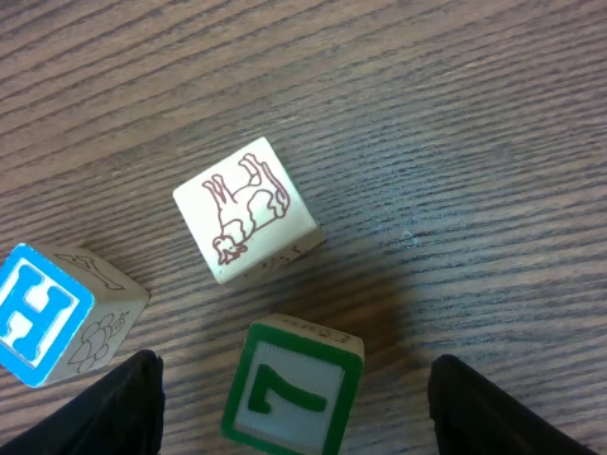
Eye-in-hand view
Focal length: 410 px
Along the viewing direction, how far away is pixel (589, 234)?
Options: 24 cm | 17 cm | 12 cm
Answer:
12 cm
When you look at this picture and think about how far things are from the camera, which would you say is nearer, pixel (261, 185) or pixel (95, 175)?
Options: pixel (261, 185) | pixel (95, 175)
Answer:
pixel (261, 185)
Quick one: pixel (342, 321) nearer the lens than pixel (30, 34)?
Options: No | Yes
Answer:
Yes
